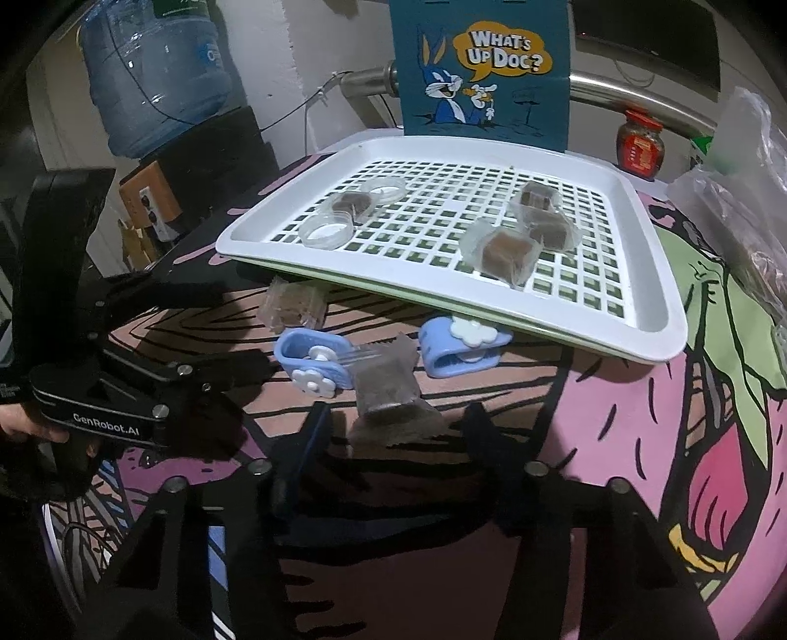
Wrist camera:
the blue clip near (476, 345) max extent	42 millimetres
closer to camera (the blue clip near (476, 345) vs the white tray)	the blue clip
